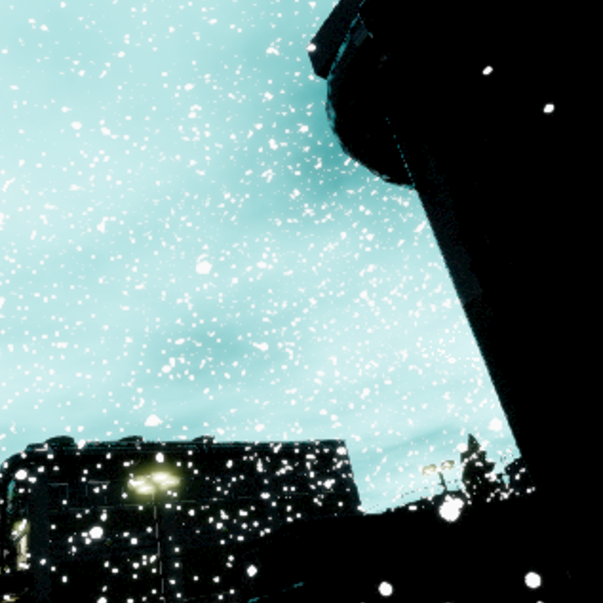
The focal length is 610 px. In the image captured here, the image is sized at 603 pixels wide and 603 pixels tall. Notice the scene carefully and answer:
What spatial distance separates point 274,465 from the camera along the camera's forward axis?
45.7 meters

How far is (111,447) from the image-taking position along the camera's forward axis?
37.4 m

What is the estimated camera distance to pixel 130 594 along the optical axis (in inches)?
1379

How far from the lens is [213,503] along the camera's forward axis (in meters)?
41.2

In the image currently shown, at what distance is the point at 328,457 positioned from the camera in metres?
47.5

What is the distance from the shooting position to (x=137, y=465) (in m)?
39.5

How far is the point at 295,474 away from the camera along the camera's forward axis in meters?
46.4

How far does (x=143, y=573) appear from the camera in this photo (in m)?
36.1

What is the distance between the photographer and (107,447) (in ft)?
122

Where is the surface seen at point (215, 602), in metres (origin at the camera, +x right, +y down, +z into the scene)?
(-5.55, 19.22, 37.71)
